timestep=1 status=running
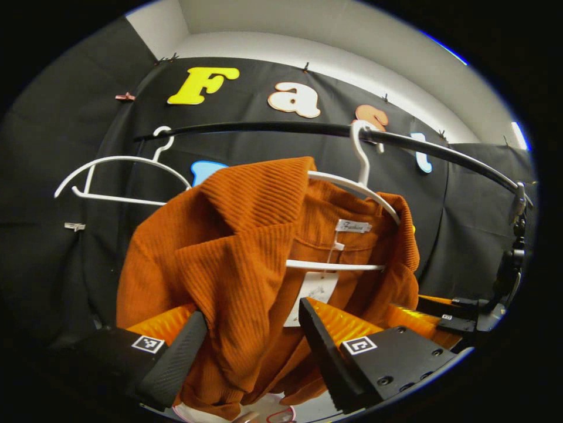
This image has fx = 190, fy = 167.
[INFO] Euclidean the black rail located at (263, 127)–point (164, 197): 56.8 centimetres
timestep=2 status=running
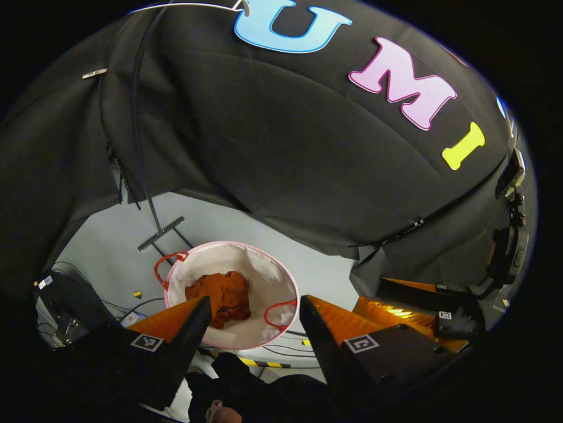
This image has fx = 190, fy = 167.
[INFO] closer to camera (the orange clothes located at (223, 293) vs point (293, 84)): Point (293, 84)
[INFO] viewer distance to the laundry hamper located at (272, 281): 58.2 centimetres
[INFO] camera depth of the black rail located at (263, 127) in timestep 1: 23.5 centimetres
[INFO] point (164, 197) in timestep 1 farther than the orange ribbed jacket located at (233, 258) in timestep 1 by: 51.0 centimetres
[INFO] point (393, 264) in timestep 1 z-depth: 20.4 centimetres
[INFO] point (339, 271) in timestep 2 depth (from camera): 99.4 centimetres
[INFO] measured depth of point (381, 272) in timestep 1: 21.8 centimetres
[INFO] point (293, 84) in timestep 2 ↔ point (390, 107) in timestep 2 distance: 26.0 centimetres
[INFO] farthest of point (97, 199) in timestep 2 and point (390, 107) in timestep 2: Point (97, 199) in timestep 2
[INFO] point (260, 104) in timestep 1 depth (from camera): 68.8 centimetres
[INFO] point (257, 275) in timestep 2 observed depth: 64.0 centimetres
